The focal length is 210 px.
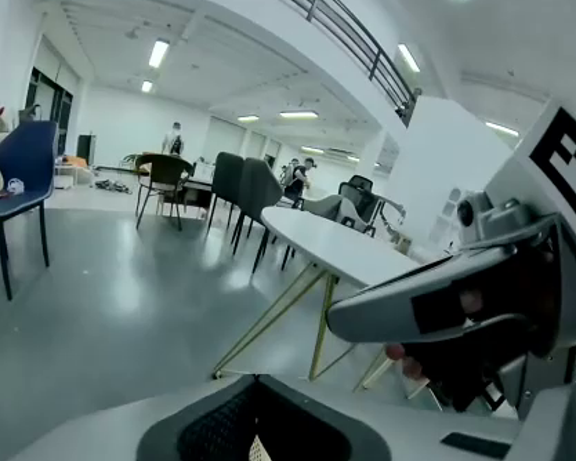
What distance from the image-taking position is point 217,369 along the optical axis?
685 millimetres

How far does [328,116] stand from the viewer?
5.173 meters

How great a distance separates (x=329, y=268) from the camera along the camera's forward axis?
0.293 metres

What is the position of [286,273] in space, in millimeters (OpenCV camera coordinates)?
(-8, 422, 2010)

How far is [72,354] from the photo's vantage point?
477 millimetres

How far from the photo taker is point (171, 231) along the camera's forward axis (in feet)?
6.516

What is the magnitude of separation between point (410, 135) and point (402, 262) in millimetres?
5197

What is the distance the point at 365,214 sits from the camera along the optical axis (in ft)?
10.952

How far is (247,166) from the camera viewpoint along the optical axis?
164.4cm

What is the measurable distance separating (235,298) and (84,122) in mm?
6852

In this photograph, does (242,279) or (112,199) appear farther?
(112,199)

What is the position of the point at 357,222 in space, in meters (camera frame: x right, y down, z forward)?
(0.849, -0.105, 2.581)

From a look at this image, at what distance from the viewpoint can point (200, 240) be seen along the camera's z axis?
79.52 inches

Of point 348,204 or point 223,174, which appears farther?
point 348,204

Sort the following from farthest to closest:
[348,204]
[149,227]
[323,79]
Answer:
[323,79], [348,204], [149,227]

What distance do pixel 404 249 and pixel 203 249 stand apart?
13.113ft

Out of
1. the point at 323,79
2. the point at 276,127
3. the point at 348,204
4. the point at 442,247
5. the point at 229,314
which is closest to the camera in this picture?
the point at 229,314

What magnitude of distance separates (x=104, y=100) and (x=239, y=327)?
23.110 feet

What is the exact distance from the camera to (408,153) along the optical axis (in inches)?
177.95

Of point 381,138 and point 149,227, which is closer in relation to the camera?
point 149,227

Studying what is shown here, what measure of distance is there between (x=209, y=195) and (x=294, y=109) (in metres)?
3.887

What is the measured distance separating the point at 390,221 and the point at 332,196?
70.72 inches

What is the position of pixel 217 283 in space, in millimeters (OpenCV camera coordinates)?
(-504, 376, 1403)
